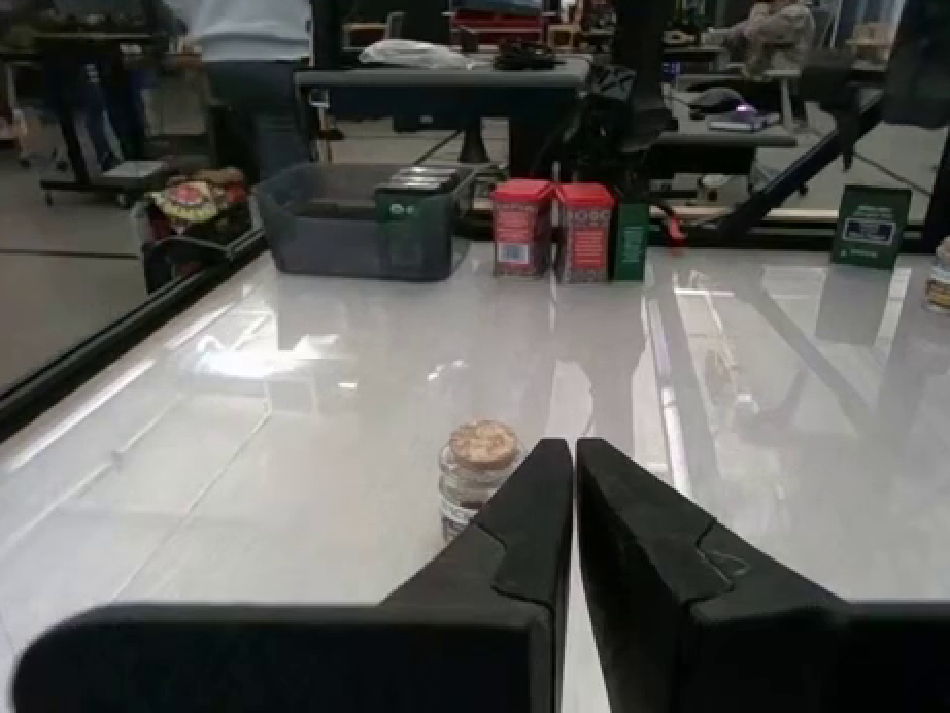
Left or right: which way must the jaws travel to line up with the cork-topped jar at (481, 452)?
Left
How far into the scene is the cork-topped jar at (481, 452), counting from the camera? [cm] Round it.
28 cm
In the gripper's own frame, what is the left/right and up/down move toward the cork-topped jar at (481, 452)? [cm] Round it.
Left 2 cm / down 8 cm
